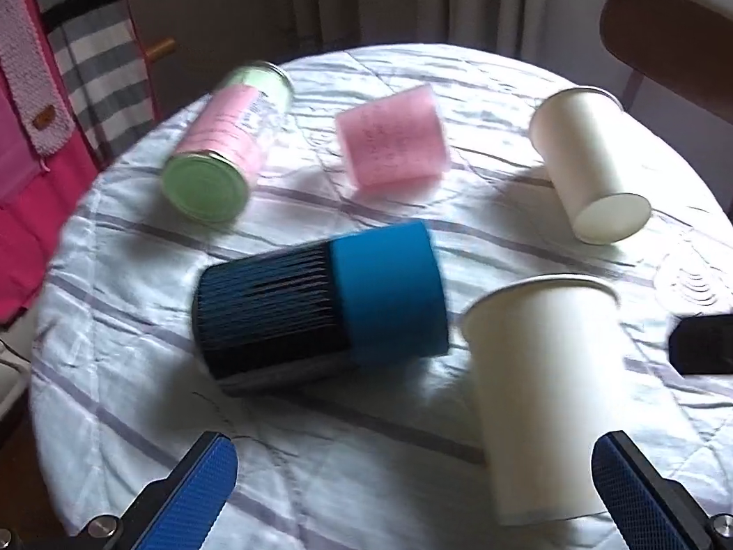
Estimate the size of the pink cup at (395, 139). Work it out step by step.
Physical span ~ 6.3 cm
Edges: (342, 153), (442, 128)
Span in pixels = sqrt((442 - 342)**2 + (153 - 128)**2) = 103 px
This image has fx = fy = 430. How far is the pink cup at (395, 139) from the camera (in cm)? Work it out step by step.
Distance = focal length * physical span / span in pixels = 430 * 6.3 / 103 = 26.3 cm
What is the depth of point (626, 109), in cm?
71.1
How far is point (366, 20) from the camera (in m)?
0.911
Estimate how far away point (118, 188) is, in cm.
30.1
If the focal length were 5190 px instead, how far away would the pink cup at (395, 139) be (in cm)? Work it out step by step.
Distance = focal length * physical span / span in pixels = 5190 * 6.3 / 103 = 317.4 cm
